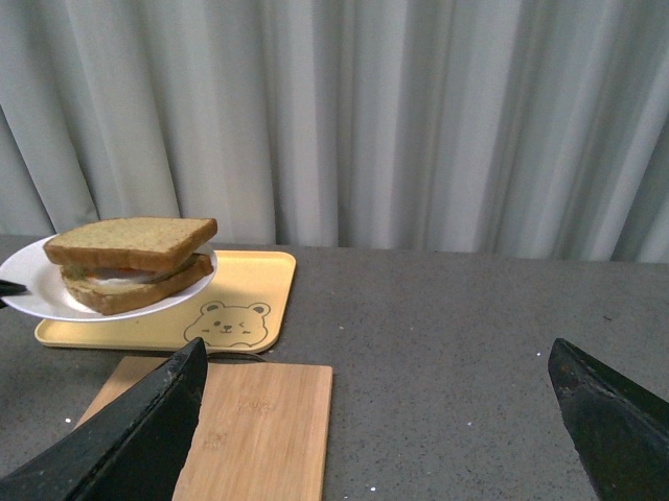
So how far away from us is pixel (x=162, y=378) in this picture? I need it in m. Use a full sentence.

The camera is separated from pixel (x=162, y=378) by 0.082 metres.

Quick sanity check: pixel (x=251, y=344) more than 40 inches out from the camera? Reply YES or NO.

NO

